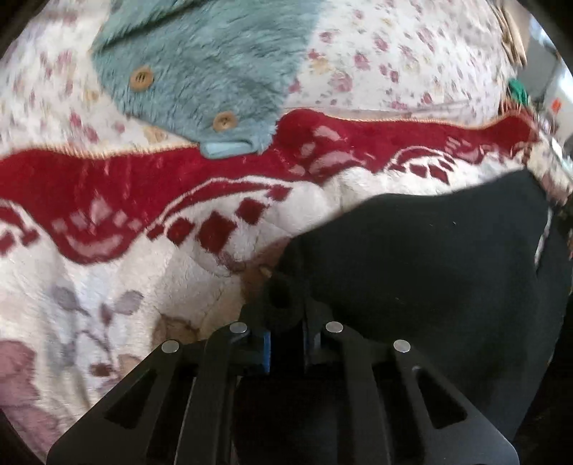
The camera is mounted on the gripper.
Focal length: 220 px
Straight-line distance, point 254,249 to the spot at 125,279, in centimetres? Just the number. 11.0
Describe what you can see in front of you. A patterned cloth with red and pale floral designs is spread out, with a fuzzy teal item with two round buttons lying near the top. A dark piece of fabric lies across the right side and lower part of the view. Your dark gripper is visible along the bottom edge.
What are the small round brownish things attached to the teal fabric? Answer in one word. Buttons
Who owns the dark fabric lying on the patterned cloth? I can't tell from the photo who owns it.
